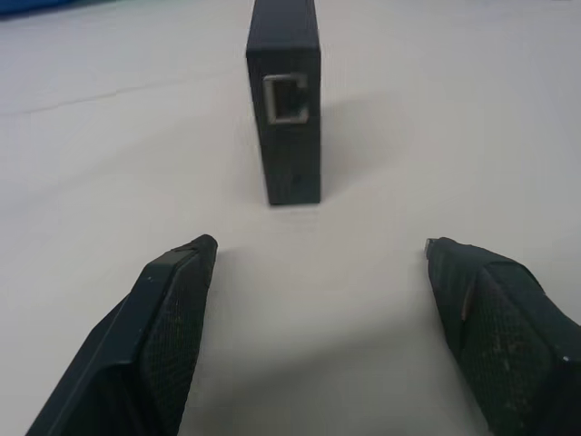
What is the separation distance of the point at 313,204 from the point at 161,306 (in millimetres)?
69

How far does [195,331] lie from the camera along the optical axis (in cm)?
8.2

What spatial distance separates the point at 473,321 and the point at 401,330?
0.023 metres

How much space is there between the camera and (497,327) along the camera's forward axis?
6.5 centimetres

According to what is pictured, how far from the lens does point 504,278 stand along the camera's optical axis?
6.8cm

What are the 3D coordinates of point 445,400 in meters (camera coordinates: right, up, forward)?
(0.036, -0.042, 0.082)

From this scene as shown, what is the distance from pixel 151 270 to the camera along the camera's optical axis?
74 millimetres

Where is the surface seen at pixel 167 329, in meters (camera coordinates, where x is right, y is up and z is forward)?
(-0.023, -0.020, 0.066)

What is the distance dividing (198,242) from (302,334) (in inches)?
1.42

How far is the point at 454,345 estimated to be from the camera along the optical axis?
0.081 m

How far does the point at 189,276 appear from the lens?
8.0cm

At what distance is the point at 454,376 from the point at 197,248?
6.9cm

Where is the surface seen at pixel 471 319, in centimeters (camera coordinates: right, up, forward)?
(3.8, -2.1, 7.4)

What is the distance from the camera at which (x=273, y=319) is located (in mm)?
97

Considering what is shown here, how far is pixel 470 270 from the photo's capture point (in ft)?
0.240

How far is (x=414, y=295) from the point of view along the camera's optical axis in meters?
0.098
